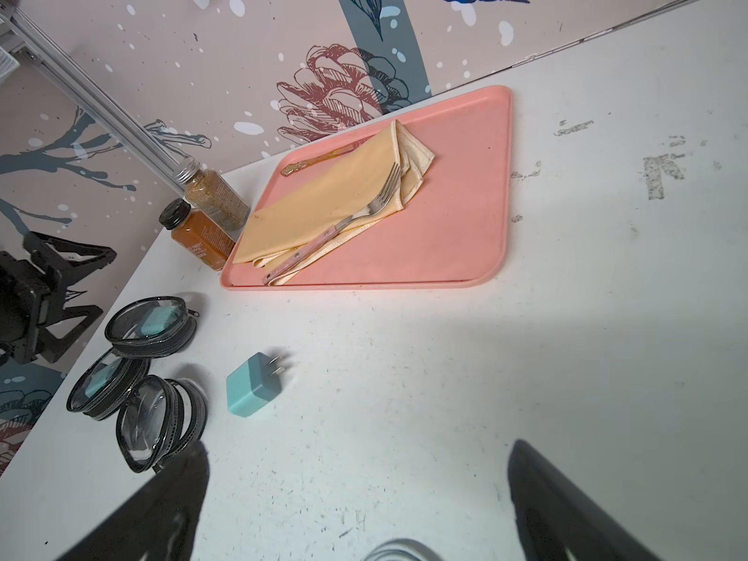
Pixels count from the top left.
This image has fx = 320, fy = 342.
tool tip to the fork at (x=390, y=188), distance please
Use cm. 31.5
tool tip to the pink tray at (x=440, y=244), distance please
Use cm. 24.6
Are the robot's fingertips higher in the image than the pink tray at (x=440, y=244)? no
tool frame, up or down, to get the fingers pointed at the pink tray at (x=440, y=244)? down
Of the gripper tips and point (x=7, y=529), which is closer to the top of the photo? the gripper tips
